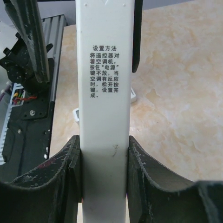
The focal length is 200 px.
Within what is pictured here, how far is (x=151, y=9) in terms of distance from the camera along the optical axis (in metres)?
0.621

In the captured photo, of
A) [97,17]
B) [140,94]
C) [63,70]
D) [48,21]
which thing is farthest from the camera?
[48,21]

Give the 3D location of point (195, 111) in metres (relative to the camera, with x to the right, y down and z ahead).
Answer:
(0.180, 0.000, 0.429)

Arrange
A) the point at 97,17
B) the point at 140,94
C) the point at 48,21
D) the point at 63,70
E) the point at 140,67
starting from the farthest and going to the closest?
1. the point at 48,21
2. the point at 63,70
3. the point at 140,67
4. the point at 140,94
5. the point at 97,17

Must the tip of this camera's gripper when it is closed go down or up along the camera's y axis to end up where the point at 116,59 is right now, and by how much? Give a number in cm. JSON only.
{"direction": "up", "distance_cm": 4.8}

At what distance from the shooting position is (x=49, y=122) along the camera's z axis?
1.588 feet

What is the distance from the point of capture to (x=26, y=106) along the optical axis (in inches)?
20.23

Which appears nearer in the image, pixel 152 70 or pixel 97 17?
pixel 97 17

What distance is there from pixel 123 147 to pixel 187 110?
0.356 meters

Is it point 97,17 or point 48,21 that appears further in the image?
point 48,21

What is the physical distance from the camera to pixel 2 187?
39 mm

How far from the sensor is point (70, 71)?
0.559 metres

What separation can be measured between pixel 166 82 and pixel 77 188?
16.26 inches

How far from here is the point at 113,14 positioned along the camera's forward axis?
97 mm

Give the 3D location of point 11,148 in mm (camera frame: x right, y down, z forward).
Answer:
(-232, 87, 462)

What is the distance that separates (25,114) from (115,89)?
0.454 meters

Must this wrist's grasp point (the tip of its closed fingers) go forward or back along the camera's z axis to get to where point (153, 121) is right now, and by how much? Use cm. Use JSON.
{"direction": "forward", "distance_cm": 28.8}

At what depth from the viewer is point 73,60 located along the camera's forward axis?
57.8 cm

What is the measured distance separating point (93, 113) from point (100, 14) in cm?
5.0

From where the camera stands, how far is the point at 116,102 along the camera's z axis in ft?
0.355

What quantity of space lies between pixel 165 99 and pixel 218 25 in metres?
0.274

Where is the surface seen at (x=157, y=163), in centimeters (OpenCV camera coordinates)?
(2.2, 2.4, 9.4)

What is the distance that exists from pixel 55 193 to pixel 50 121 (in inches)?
17.21

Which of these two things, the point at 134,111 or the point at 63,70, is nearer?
the point at 134,111

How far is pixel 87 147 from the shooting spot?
11.5cm

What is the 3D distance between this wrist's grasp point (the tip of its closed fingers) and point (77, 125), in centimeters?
32.8

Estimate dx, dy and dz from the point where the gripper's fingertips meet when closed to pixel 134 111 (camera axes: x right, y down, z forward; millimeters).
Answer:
(57, -21, 309)
